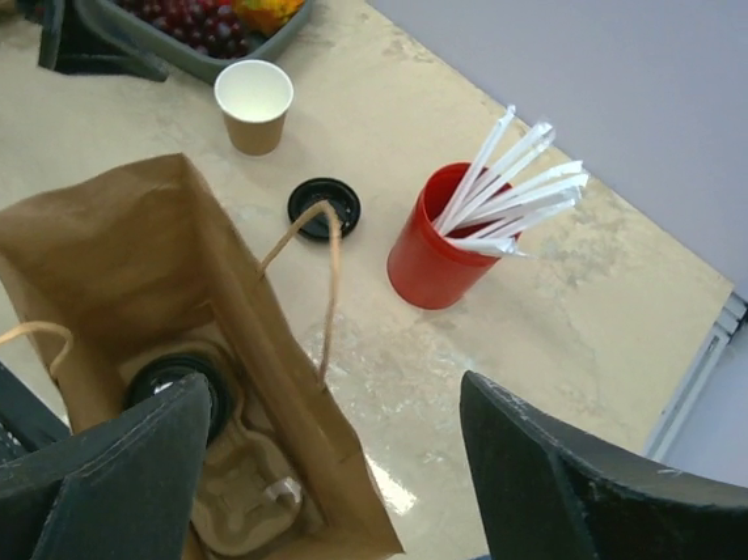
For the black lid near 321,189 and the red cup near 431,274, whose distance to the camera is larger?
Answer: The black lid is the more distant one.
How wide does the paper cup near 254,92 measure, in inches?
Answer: I'd put it at 3.4 in.
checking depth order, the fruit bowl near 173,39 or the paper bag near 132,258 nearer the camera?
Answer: The paper bag is nearer the lens.
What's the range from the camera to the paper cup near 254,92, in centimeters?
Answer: It's roughly 60.7 cm from the lens.
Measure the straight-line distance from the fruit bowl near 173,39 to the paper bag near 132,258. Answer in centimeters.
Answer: Looks like 39.3 cm.
